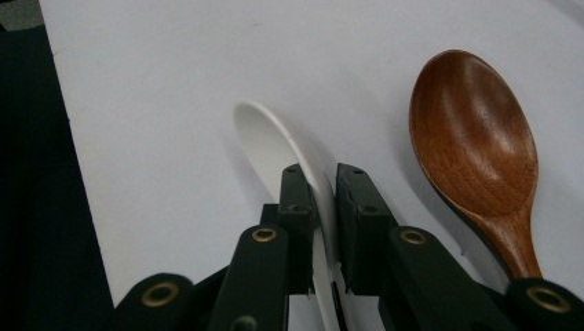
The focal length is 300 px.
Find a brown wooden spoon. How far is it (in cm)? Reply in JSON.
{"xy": [475, 145], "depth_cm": 11.0}
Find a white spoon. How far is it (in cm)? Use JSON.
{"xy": [276, 141], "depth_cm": 11.5}
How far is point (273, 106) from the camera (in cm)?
13.6
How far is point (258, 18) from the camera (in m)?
0.16
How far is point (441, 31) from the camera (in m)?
0.14
